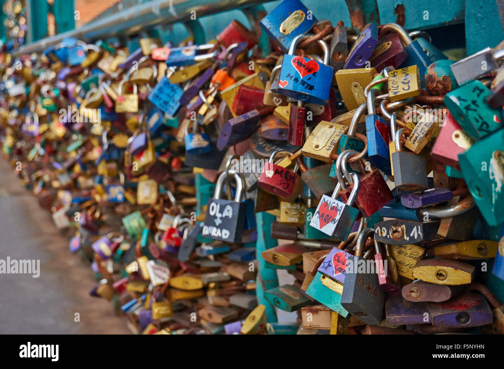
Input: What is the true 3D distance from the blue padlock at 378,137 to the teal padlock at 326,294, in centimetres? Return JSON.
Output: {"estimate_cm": 15.1}
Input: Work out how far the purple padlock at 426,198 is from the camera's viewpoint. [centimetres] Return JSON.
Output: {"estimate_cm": 58.0}
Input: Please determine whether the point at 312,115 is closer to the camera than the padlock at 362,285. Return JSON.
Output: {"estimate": false}
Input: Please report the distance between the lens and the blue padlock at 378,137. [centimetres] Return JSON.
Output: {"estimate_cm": 60.3}
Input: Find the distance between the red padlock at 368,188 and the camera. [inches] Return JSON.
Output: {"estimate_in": 23.9}
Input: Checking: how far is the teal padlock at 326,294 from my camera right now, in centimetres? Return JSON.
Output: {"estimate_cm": 64.1}
